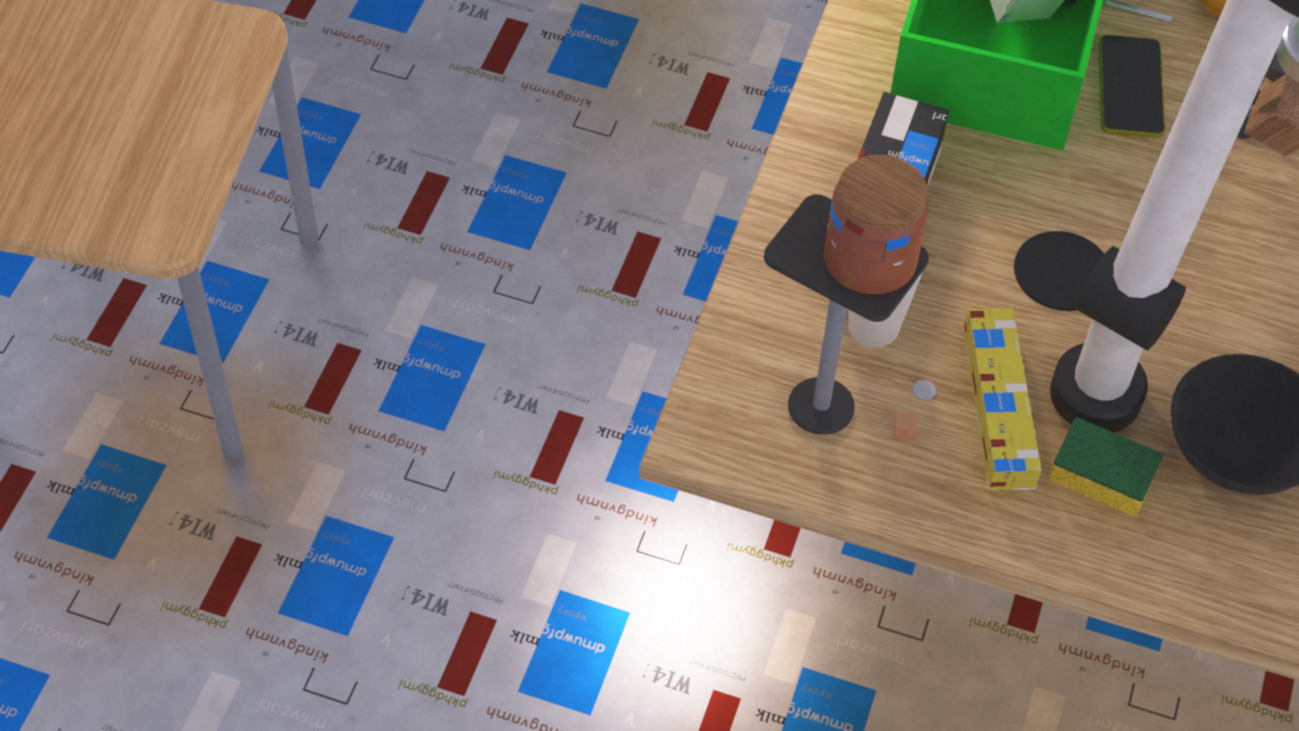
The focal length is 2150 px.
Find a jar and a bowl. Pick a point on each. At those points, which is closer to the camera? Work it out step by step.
Jar: at (876, 224), depth ≈ 186.0 cm
Bowl: at (1240, 423), depth ≈ 217.9 cm
Compare the depths: 186.0 < 217.9
Answer: jar
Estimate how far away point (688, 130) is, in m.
3.34
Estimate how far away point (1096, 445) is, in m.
2.12
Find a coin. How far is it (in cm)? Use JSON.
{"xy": [924, 390], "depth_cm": 219.5}
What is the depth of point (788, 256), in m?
1.97
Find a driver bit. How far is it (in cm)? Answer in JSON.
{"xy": [1138, 10], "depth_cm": 249.7}
